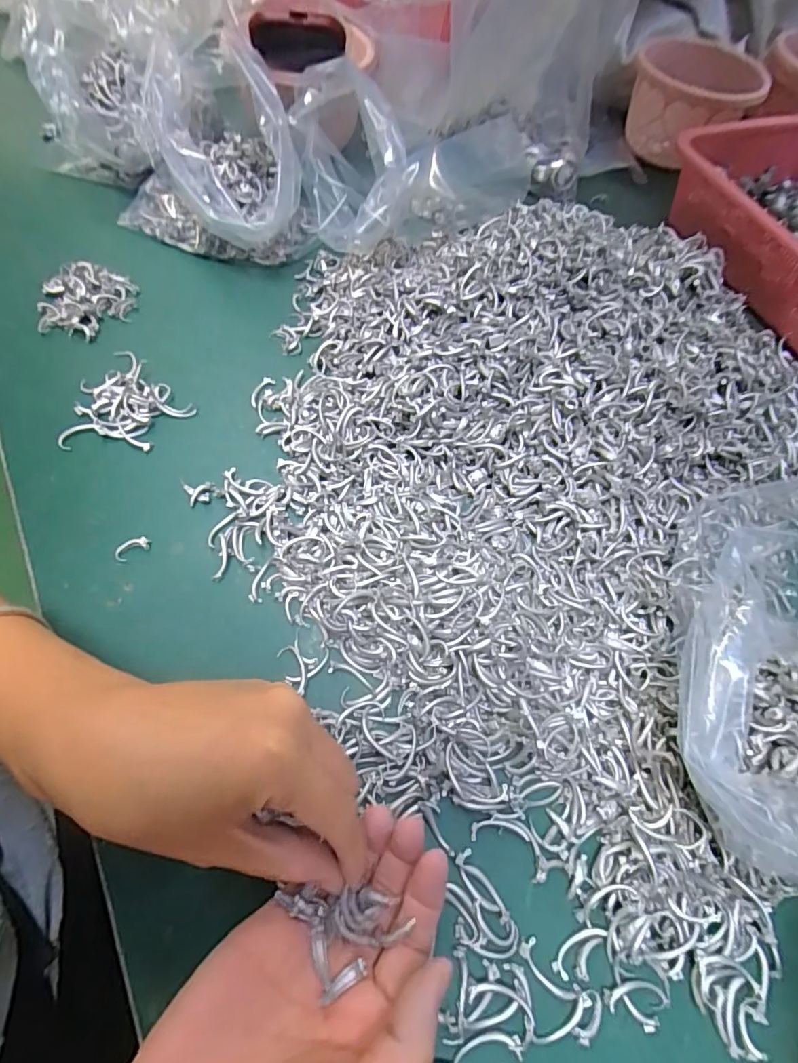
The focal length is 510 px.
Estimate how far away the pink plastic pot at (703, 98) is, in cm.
57.6
